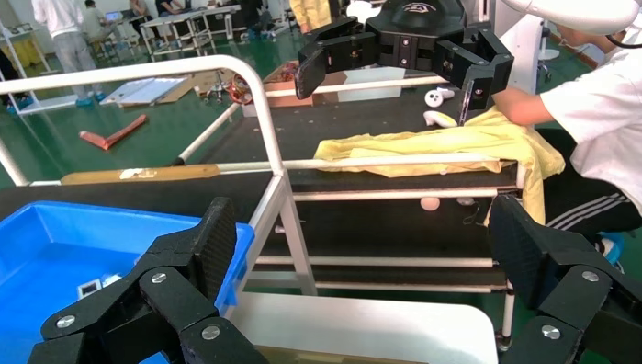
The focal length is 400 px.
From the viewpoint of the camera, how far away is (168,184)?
0.822m

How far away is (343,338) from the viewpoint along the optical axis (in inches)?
28.18

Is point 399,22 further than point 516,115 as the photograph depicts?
No

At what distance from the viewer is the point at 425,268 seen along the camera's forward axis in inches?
56.59

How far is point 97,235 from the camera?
0.622 m

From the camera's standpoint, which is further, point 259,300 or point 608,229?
point 608,229

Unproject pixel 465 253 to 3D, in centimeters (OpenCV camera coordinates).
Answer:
(53.3, 26.3, 144.7)

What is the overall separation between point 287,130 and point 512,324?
1060 millimetres

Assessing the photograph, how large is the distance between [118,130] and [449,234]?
3299 millimetres

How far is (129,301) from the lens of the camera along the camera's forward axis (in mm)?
107

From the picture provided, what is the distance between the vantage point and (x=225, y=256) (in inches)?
5.72

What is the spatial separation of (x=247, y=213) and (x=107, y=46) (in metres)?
6.417

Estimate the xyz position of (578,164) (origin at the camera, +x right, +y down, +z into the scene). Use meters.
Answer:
(0.785, -0.052, 1.180)

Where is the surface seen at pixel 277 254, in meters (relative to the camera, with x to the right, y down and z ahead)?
(-0.152, 0.258, 1.430)

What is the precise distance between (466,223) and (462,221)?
0.049 ft

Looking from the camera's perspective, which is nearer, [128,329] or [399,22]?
[128,329]

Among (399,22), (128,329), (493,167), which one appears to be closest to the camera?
(128,329)

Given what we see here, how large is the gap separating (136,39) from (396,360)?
643.3cm

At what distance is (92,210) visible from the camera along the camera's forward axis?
1.971 ft

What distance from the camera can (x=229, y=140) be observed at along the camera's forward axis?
153.5 cm

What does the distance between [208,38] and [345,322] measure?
5717mm

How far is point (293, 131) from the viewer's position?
153.1 centimetres

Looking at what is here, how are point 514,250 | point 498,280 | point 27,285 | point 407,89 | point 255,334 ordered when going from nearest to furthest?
point 514,250, point 27,285, point 255,334, point 498,280, point 407,89
